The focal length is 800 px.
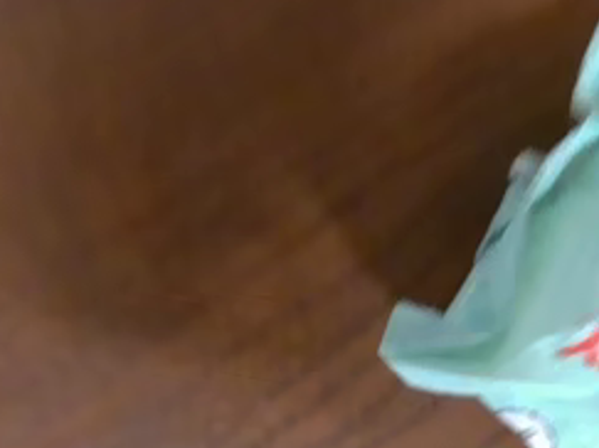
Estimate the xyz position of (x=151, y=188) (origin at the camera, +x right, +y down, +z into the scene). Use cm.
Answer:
(-2.8, -0.7, 15.0)

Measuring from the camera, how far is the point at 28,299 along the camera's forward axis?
148mm

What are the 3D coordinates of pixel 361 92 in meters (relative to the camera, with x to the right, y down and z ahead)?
(0.012, -0.025, 0.155)

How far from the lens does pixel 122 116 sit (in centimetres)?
15.1

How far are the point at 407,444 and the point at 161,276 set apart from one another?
0.057 m

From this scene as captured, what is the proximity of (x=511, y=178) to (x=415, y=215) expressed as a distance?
0.76 inches

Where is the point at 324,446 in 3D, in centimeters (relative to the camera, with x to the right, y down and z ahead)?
(0.5, 4.2, 15.0)

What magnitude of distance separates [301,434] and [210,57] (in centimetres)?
7.4

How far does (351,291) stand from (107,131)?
0.181 feet

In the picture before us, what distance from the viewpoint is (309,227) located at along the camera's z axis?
0.152 metres

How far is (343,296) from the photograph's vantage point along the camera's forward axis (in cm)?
15.2

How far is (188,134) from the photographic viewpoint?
0.497 ft

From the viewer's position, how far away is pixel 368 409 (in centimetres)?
15.1

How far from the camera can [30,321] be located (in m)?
0.147

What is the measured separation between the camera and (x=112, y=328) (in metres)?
0.148

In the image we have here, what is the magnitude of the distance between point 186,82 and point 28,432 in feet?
0.237

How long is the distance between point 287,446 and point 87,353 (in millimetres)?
42

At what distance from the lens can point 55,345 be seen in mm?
147
